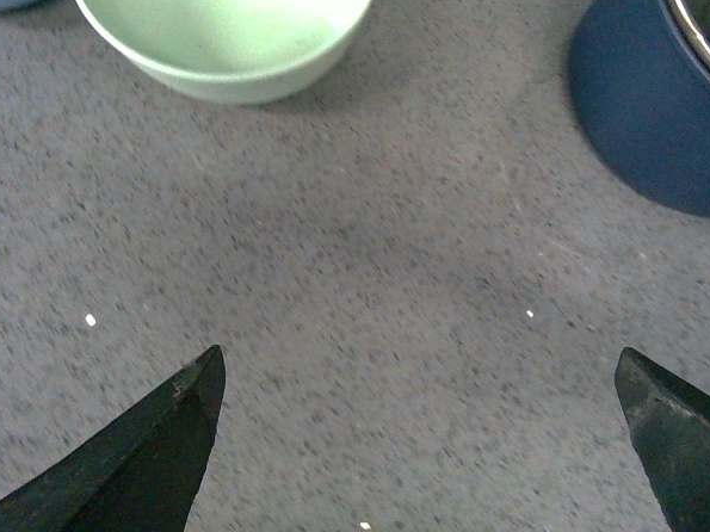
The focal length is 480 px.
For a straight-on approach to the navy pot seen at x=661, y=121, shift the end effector 5.0 in to the right and 0.5 in up.
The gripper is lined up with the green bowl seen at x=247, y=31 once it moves 3.1 in to the left and 1.7 in up.
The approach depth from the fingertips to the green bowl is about 8.4 in.
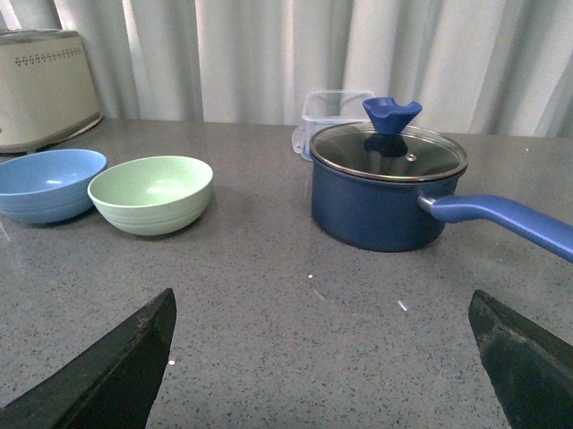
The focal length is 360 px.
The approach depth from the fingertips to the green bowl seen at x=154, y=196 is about 13.5 in.
